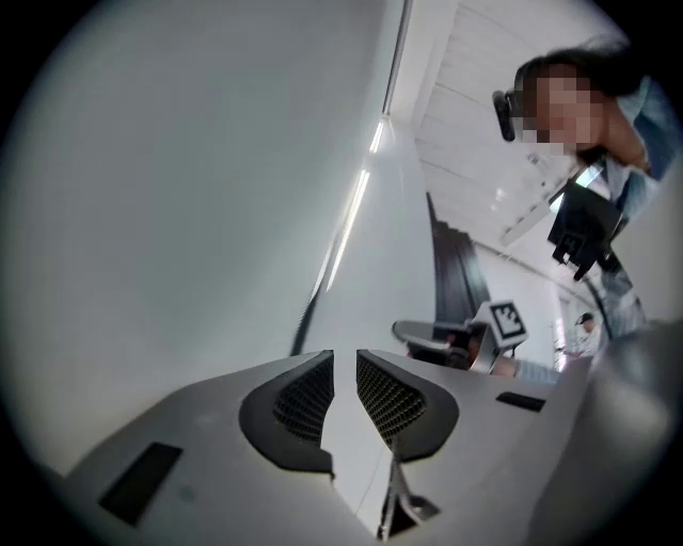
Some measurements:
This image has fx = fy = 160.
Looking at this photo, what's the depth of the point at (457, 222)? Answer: Maybe 182.9 centimeters.
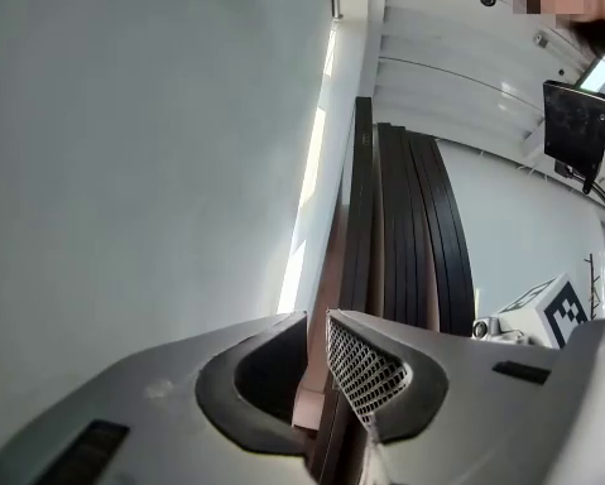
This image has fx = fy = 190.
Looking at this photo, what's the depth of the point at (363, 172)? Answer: Maybe 49.5 centimeters.
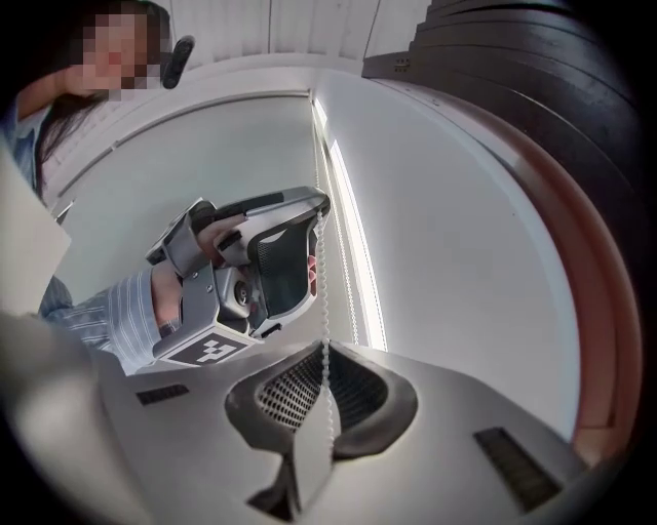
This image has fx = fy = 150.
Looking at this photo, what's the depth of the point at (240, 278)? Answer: Maybe 10.5 centimeters.
